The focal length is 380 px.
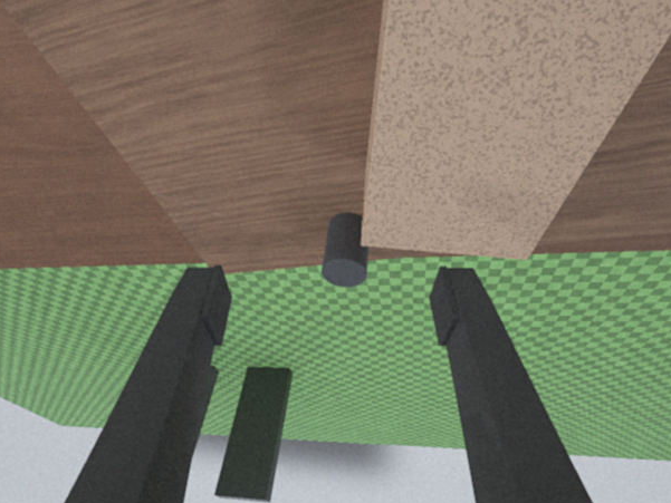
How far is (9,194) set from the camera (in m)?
0.354

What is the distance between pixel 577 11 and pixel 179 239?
355mm

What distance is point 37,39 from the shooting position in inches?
9.53

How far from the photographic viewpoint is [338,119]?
26.5 cm

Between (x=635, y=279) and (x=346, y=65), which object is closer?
(x=346, y=65)

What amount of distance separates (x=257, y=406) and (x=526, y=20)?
2909 millimetres

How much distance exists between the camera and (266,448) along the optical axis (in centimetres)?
251.0

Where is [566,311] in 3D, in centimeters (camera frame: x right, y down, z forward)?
(123.1, 32.1, 200.6)

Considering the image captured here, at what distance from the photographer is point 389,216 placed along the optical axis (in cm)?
21.2

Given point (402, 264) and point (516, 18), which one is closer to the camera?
point (516, 18)

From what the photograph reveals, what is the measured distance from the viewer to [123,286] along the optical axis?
222.4cm

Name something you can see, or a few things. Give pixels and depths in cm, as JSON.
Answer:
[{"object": "box", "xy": [499, 104], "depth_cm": 15.8}, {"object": "cylinder", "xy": [345, 251], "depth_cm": 29.9}]

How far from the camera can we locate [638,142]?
0.842 ft

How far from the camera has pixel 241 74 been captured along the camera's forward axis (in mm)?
247

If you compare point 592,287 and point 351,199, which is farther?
point 592,287

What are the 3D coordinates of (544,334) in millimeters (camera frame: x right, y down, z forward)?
(1214, 480, 2191)

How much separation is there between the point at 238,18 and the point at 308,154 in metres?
0.099

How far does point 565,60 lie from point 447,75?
0.044m
